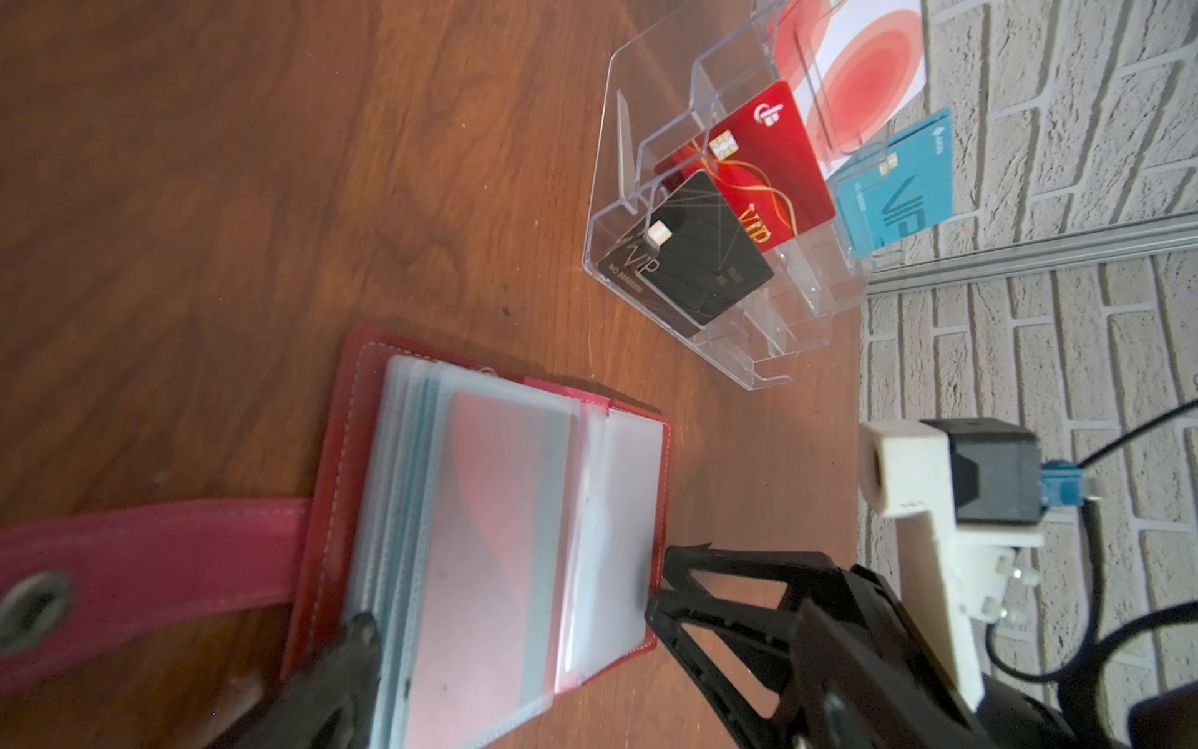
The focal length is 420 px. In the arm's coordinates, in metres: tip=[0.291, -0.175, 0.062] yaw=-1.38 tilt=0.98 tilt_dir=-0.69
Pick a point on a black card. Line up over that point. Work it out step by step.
Black card: at (709, 269)
Going straight down, the gripper lands at: (491, 596)
Offset right in the image ≈ 0.108 m
Offset up in the image ≈ 0.113 m
Image right, in the arm's axes = (cos(yaw), sin(yaw)) = (cos(-1.38), sin(-1.38)) = (0.190, -0.982)
Image up, in the arm's axes = (-sin(yaw), cos(yaw)) = (0.982, 0.190)
Move = offset right × image right + offset up × image up = 0.108 × (0.190, -0.982) + 0.113 × (0.982, 0.190) = (0.131, -0.085) m
New position = tip + move = (0.291, -0.175) + (0.131, -0.085) = (0.422, -0.260) m
Length of the move = √(0.131² + (-0.085)²) = 0.156 m
Lined up before the move (within 0.02 m)? 0.156 ≥ 0.02, so no
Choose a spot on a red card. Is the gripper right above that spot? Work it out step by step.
Red card: at (759, 162)
Going straight down, the gripper lands at: (491, 596)
Offset right in the image ≈ 0.097 m
Offset up in the image ≈ 0.145 m
Image right, in the arm's axes = (cos(yaw), sin(yaw)) = (cos(-1.38), sin(-1.38)) = (0.190, -0.982)
Image up, in the arm's axes = (-sin(yaw), cos(yaw)) = (0.982, 0.190)
Move = offset right × image right + offset up × image up = 0.097 × (0.190, -0.982) + 0.145 × (0.982, 0.190) = (0.161, -0.068) m
New position = tip + move = (0.291, -0.175) + (0.161, -0.068) = (0.452, -0.243) m
Length of the move = √(0.161² + (-0.068)²) = 0.175 m
Lined up (within 0.02 m)? 0.175 ≥ 0.02, so no
